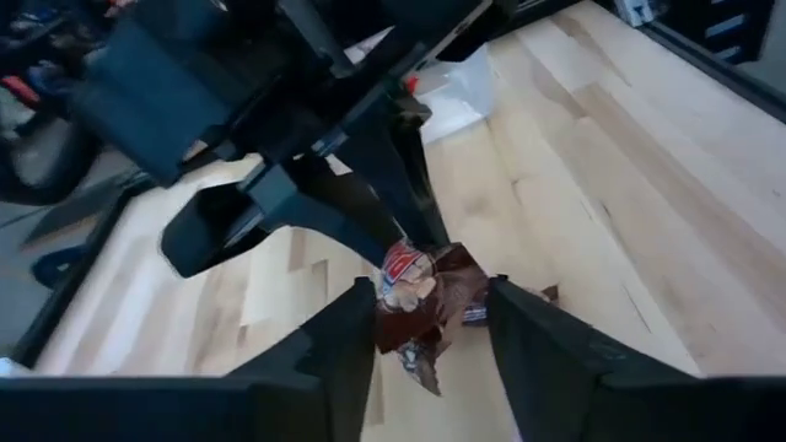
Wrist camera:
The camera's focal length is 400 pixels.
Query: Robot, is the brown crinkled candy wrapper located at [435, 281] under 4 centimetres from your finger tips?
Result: Yes
